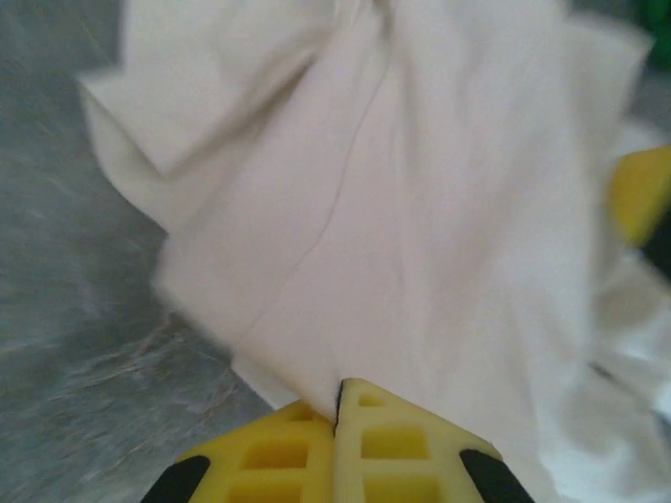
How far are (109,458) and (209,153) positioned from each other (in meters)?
0.116

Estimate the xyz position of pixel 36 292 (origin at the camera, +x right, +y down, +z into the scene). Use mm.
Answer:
(-97, 13, 134)

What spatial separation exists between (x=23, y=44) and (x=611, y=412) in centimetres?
31.8

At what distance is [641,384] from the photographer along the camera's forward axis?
0.762 ft

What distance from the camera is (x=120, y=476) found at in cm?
14.6

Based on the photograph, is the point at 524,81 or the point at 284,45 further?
the point at 524,81

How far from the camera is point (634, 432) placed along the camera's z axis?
9.28 inches

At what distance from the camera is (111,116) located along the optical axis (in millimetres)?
141

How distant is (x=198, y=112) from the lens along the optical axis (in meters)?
0.148

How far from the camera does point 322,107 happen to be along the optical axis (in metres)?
0.164

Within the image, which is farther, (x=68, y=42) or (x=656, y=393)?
(x=656, y=393)

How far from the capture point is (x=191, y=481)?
5.8cm

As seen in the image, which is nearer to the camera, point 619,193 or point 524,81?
point 619,193

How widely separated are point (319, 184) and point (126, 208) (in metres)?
0.071

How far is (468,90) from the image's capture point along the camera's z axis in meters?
0.192

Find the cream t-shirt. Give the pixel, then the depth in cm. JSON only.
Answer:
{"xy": [419, 210], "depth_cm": 18.5}

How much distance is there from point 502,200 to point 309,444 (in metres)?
0.169

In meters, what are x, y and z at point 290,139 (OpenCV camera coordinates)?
(-0.015, -0.044, 0.160)
